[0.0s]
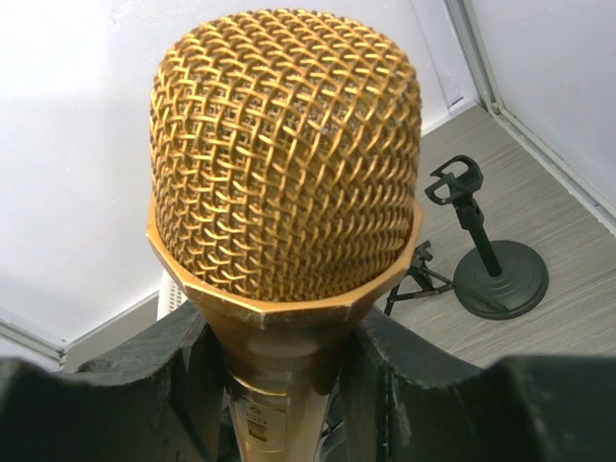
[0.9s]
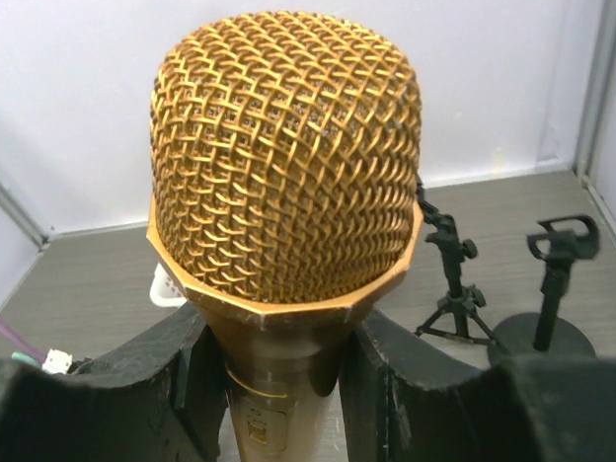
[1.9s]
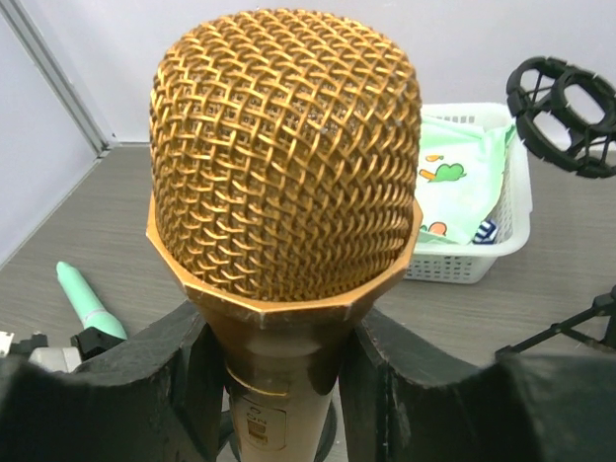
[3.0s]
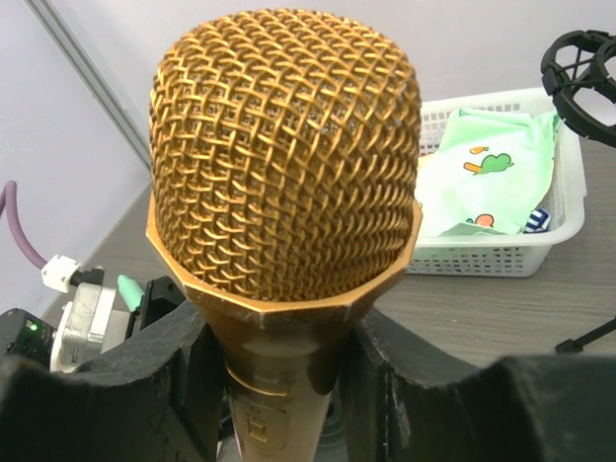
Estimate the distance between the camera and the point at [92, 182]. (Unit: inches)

36.1

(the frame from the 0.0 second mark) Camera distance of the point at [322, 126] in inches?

2.5

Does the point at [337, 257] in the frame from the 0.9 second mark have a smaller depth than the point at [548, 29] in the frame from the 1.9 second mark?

Yes.

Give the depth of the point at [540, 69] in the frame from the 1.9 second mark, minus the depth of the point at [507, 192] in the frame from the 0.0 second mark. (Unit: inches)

-12.3

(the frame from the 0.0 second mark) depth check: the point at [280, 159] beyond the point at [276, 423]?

No.

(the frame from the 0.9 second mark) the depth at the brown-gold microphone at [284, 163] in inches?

2.4

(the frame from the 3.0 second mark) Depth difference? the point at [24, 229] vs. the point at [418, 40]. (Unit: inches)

5.9

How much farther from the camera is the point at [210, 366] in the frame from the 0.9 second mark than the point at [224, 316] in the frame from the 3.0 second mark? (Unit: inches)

1.0

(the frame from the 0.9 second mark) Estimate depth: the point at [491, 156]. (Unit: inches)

30.8

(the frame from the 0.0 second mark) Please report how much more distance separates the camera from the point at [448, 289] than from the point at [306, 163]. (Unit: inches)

20.7

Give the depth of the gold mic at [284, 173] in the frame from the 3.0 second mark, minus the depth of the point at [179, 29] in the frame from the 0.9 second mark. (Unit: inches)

-24.2

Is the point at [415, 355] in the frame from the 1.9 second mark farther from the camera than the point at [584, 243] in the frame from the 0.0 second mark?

No.

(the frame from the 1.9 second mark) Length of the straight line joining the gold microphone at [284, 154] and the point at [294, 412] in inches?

3.0

